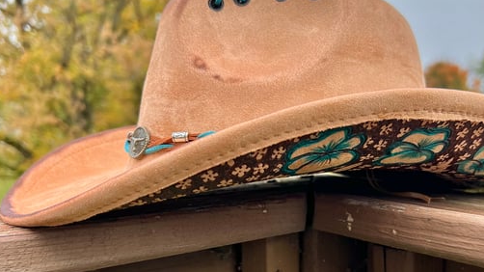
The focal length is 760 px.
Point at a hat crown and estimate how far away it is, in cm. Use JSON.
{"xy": [272, 54], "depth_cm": 55.8}
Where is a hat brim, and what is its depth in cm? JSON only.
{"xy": [293, 150], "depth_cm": 47.5}
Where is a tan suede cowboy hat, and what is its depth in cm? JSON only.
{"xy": [282, 109], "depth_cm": 51.3}
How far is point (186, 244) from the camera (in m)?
0.543
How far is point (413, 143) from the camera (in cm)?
49.4
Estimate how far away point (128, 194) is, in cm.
47.1
